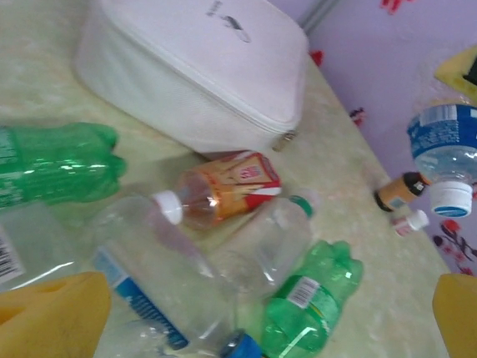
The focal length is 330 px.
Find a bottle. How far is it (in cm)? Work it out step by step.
Position in the image: (227, 187)
Edges: (205, 163), (229, 217)
Apparent size = √((229 - 205)² + (217 - 163)²) = 59 px
Real size ≈ 5.3 cm
Distance from the camera = focal length · real size / apparent size = 330 · 5.3 / 59 = 29.6 cm
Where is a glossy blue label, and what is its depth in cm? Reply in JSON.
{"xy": [451, 124], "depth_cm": 27.3}
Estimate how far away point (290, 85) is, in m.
0.39
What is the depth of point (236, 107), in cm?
32.1
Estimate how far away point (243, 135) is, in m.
0.35
